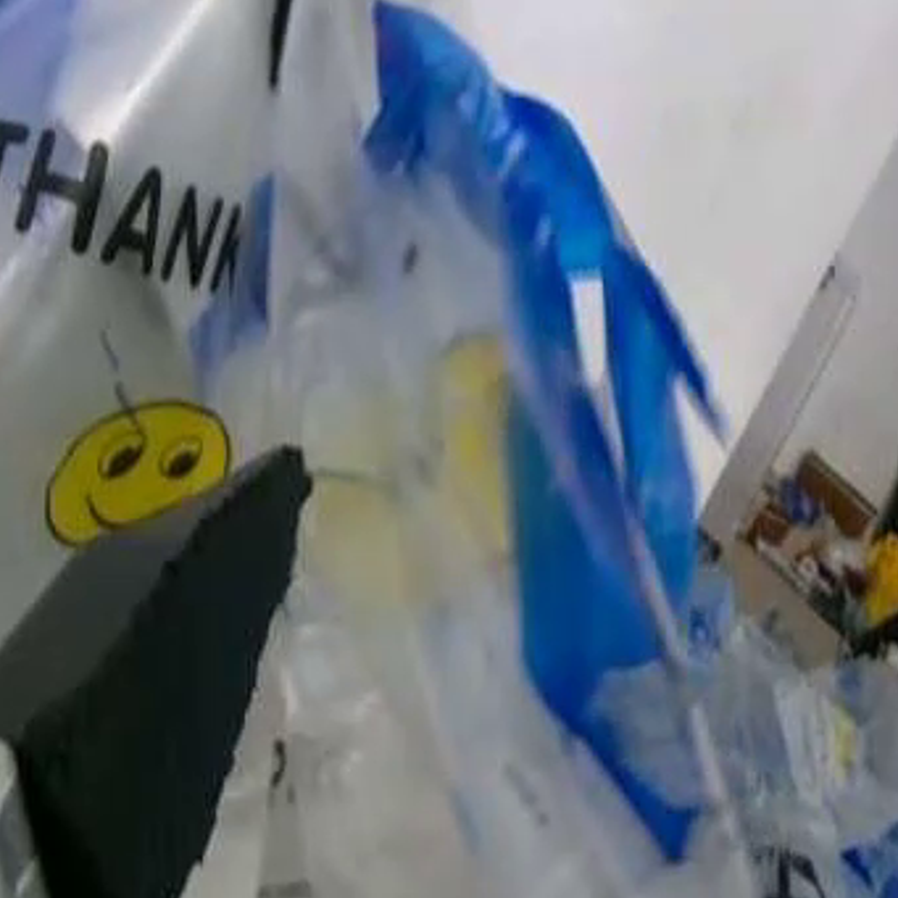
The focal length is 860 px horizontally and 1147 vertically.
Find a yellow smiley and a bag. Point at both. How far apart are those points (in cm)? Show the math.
Yellow smiley: at (148, 456), depth ≈ 36.5 cm
Bag: at (19, 364), depth ≈ 30.1 cm
Offset across the image ≈ 2.8 cm
Depth offset = 36.5 − 30.1 = 6.4 cm
Distance = √(offset across the image² + depth offset²) = √(2.8² + 6.4²) = 7.0 cm
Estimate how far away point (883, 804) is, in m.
1.081
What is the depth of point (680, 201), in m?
0.579
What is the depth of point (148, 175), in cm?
31.3
